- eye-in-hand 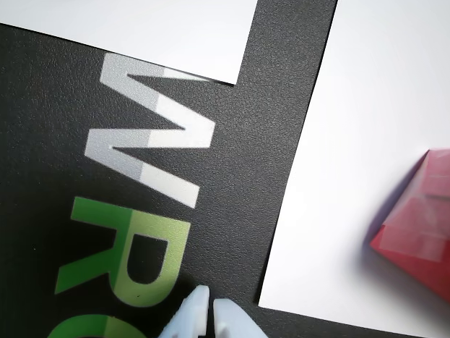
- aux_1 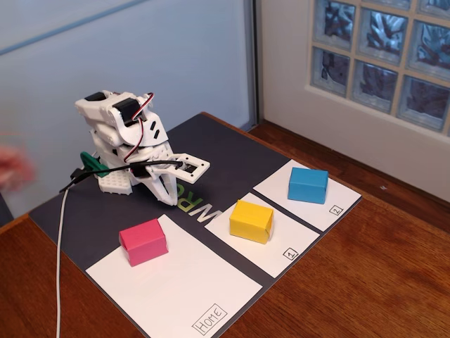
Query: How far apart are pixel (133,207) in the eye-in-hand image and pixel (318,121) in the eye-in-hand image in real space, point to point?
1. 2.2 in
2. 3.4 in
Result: 2
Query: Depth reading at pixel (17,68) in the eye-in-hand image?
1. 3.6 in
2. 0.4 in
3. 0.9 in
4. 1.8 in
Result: 1
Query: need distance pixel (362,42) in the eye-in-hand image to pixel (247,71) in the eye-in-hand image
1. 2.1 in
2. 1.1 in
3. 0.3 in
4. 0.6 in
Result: 1
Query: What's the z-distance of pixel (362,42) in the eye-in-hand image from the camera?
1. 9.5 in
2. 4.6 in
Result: 2
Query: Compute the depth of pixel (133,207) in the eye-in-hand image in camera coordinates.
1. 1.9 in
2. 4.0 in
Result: 2
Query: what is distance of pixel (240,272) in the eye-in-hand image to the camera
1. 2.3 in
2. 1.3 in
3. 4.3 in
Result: 3
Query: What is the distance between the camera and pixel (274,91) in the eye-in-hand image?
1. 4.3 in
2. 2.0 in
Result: 1
